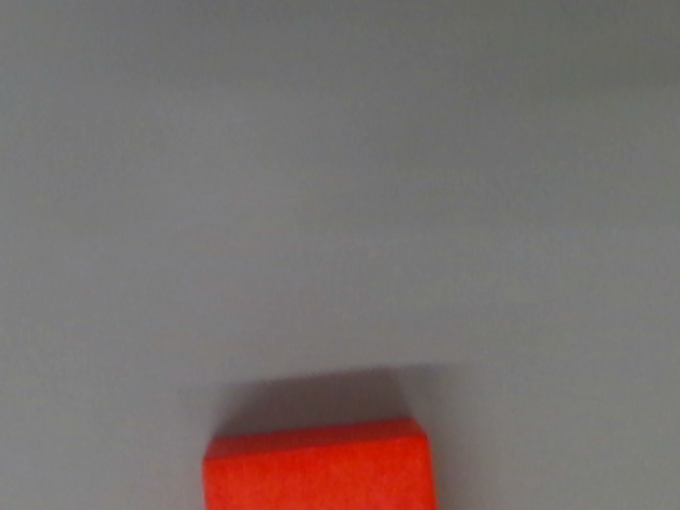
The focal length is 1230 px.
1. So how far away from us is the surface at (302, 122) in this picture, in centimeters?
25.8
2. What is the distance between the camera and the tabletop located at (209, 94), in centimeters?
25.7
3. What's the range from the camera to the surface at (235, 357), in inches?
10.2
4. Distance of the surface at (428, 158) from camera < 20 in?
Yes.
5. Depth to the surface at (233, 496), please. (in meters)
0.243
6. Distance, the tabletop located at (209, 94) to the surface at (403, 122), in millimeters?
41
